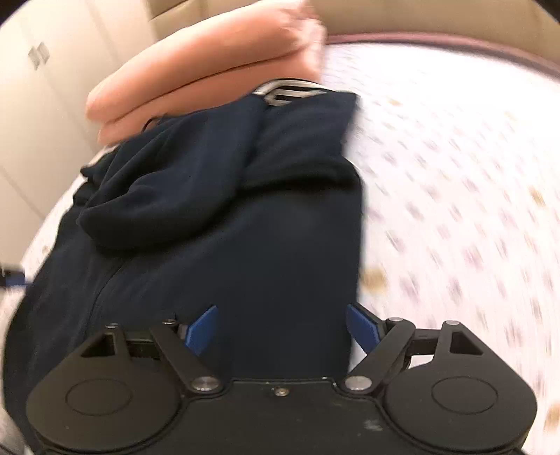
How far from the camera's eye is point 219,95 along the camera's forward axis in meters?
0.397

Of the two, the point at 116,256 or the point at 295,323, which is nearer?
the point at 295,323

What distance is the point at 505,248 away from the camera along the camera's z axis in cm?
15.1

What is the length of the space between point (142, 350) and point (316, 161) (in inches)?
8.41

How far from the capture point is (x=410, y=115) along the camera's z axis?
0.941ft

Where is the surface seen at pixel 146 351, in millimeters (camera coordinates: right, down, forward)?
(-49, 39, 78)

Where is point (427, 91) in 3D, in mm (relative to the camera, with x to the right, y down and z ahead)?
(232, -246, 322)

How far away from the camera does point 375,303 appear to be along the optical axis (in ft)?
0.531

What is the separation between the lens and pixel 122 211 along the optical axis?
234 millimetres

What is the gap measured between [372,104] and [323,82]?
0.487 feet

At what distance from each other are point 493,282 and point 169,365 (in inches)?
7.83

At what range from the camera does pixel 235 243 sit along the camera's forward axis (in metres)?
0.217

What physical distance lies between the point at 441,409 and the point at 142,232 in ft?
0.891

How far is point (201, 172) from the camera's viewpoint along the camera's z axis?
10.64 inches

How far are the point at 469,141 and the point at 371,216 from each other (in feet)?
0.580

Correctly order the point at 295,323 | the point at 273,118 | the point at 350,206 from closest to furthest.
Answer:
the point at 295,323 → the point at 350,206 → the point at 273,118

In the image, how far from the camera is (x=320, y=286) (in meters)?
0.170

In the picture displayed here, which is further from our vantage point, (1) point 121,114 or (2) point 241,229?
(1) point 121,114

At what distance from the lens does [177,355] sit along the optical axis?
0.067 metres

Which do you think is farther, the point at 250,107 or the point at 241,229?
the point at 250,107

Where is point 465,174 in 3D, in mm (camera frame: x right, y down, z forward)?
(179, -68, 206)

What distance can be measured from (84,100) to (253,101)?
1.240m

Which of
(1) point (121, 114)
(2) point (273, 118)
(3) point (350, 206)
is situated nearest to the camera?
(3) point (350, 206)
